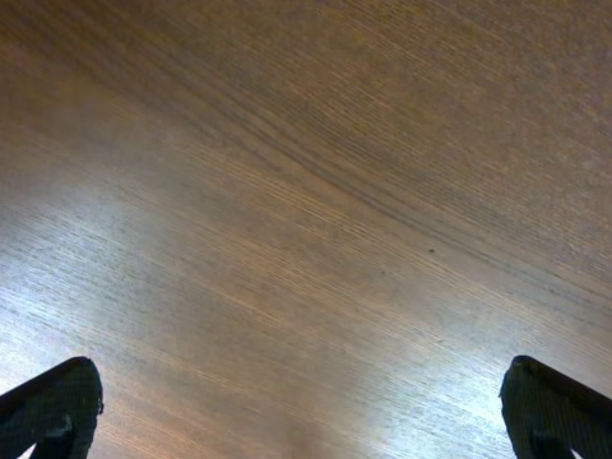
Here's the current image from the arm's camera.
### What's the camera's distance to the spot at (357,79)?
Around 24.5cm

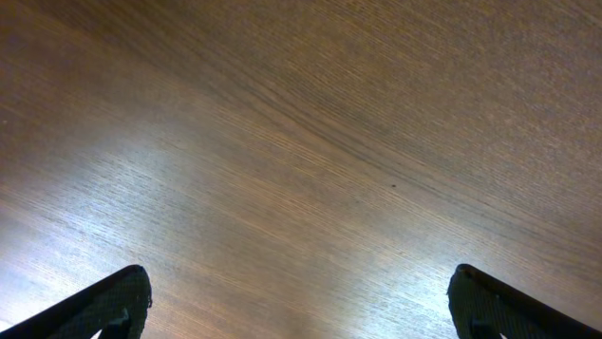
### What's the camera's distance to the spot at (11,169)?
Around 31.0cm

